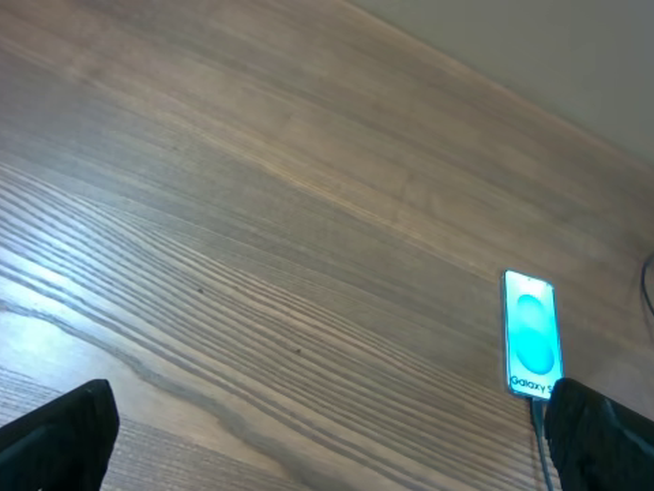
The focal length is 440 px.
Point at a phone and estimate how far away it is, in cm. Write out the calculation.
Position in the image: (534, 362)
Opposite edges: (529, 277), (535, 397)
Size in pixels = √((535 − 529)² + (397 − 277)²) = 120 px
Physical size ≈ 13.8 cm
Depth = focal length × physical size / size in pixels = 440 × 13.8 / 120 = 50.6 cm
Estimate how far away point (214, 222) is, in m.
0.43
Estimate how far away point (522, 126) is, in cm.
68.5
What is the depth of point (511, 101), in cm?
70.9
